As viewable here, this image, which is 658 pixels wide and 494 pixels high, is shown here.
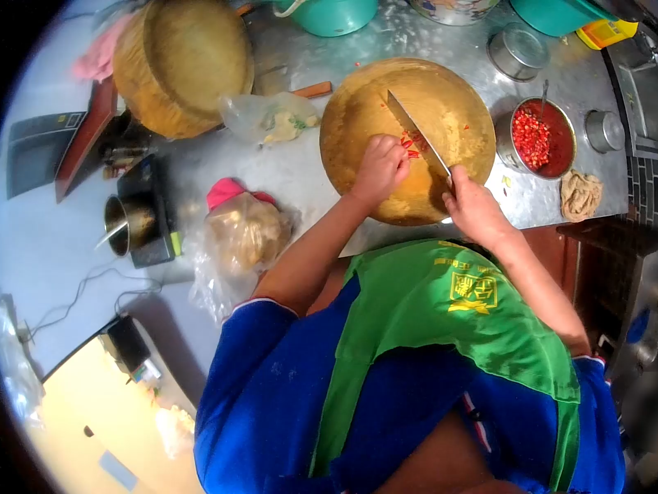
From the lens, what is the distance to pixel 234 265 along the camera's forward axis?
0.53 meters

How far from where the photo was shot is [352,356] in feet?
0.64

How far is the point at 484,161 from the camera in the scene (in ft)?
1.39

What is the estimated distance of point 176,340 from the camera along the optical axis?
32.47 inches

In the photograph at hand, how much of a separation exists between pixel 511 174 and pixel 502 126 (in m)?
0.12

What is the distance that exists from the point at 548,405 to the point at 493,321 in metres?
0.10

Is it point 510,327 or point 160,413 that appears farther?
point 160,413

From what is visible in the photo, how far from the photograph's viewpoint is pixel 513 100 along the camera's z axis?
418 millimetres

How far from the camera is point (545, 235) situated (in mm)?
1159

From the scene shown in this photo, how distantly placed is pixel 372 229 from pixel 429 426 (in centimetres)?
50.5

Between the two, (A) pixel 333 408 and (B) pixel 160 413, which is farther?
(B) pixel 160 413

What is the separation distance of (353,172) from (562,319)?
46.3 centimetres

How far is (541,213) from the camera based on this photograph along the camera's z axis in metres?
0.48

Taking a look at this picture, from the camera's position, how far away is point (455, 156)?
17.11 inches

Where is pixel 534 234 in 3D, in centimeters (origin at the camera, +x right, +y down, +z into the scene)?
(123.8, -8.8, 117.3)

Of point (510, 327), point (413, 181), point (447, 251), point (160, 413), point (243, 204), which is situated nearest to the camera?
point (510, 327)

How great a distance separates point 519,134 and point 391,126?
30.7cm

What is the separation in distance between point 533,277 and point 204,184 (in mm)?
819

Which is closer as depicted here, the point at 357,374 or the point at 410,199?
the point at 357,374

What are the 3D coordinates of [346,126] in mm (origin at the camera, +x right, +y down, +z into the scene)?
(28, -245, 478)

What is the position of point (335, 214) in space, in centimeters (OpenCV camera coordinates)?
(1.2, -5.7, 45.0)

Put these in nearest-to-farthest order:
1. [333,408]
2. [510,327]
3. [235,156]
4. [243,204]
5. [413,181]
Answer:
[333,408] < [510,327] < [413,181] < [243,204] < [235,156]

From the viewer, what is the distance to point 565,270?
1192 mm
